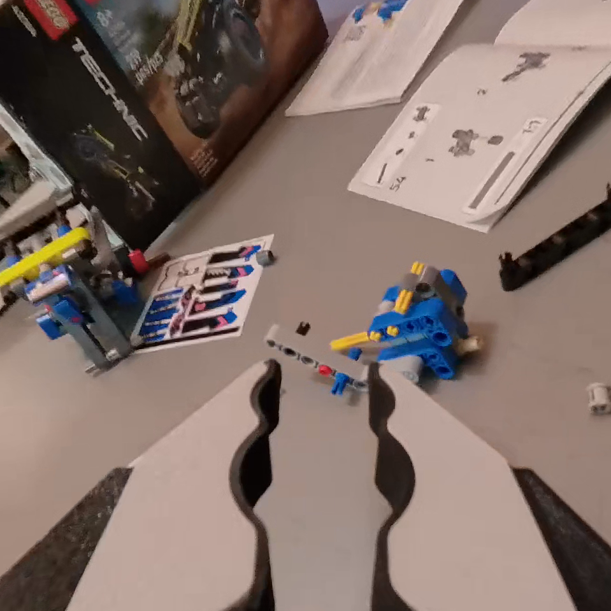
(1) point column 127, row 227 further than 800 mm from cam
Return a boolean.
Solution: false
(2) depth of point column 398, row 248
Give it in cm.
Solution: Around 26.6 cm.
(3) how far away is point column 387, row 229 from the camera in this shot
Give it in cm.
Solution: It's about 28.1 cm away.
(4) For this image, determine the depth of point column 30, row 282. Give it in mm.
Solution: Estimated at 283 mm.
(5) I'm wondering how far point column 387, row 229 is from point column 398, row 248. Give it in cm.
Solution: I get 1.9 cm.
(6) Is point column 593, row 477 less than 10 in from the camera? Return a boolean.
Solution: true
